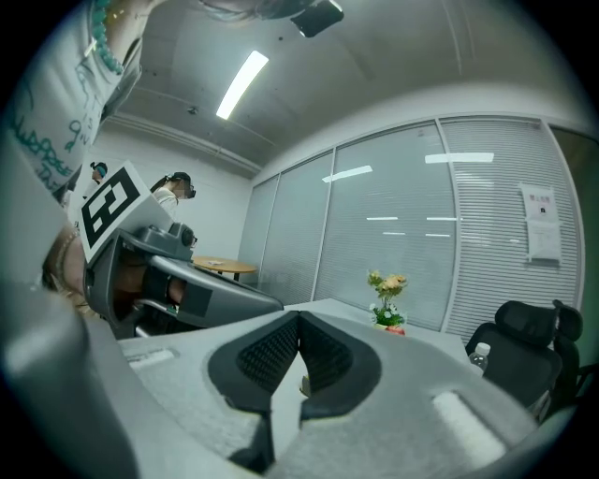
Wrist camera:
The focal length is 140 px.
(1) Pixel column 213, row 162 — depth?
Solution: 109.0 in.
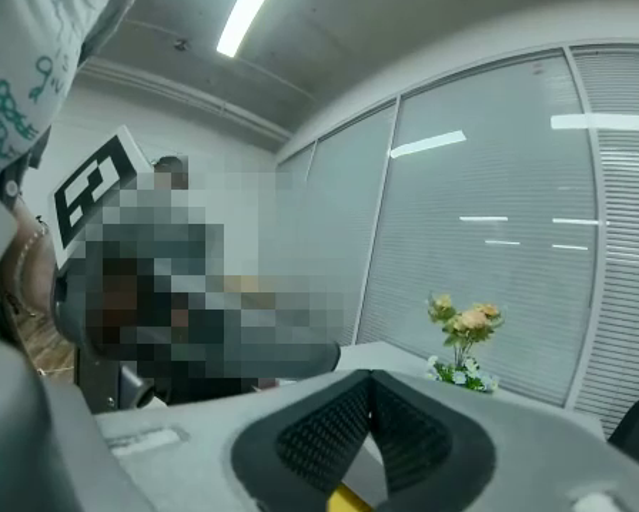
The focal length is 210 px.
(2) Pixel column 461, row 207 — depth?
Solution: 33.5 in.
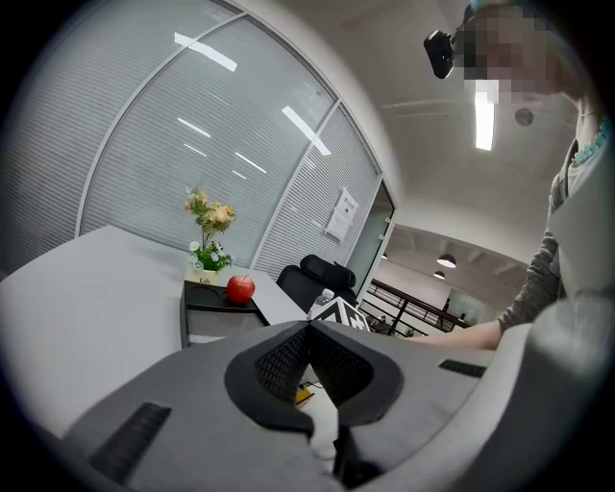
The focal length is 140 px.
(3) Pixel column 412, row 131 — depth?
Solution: 68.5 in.
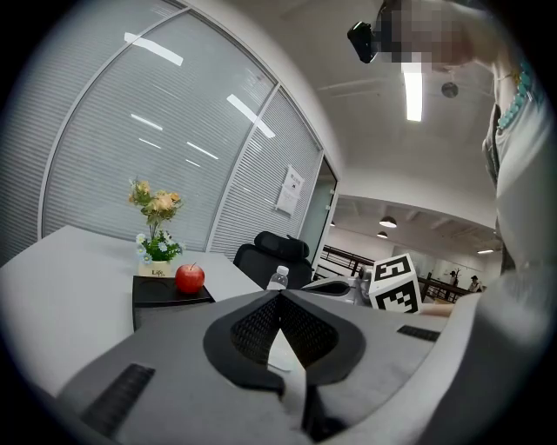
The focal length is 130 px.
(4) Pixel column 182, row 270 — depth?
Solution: 11.2 in.
